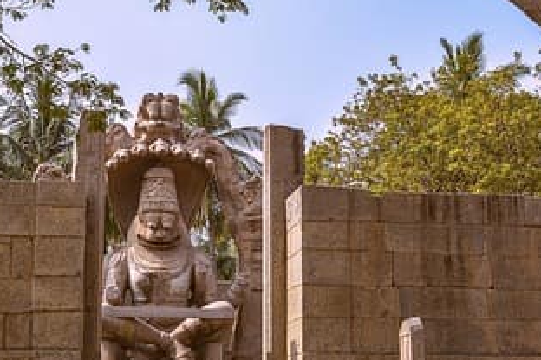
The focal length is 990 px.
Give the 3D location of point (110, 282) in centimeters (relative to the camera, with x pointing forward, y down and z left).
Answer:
(1353, 143, 222)

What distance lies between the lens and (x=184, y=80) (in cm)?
3715

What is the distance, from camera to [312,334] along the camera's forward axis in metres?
9.87

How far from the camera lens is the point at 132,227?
14180mm

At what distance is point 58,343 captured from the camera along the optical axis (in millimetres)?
9497

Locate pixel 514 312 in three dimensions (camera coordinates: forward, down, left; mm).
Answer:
(10423, 1382, -2524)

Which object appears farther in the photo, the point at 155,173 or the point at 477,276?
the point at 155,173

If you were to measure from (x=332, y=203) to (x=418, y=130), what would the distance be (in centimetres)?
1486

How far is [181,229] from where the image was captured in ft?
45.8

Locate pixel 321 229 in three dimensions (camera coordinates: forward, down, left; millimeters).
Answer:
(10132, 506, -518)

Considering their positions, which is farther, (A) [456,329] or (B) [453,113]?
(B) [453,113]

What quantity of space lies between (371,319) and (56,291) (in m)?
3.19

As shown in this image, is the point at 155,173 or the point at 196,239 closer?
the point at 155,173

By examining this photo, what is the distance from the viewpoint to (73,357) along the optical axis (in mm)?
9479

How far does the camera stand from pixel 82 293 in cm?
969

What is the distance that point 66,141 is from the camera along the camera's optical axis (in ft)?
114

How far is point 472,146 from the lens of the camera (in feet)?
76.6

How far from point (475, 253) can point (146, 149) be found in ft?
17.1

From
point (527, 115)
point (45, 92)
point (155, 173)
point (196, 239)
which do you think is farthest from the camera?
point (196, 239)

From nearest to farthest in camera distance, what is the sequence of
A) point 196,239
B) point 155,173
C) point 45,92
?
1. point 45,92
2. point 155,173
3. point 196,239

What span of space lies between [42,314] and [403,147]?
15.9 metres

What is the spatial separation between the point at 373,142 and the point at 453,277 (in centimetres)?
1535

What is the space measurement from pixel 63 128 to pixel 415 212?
25.9m
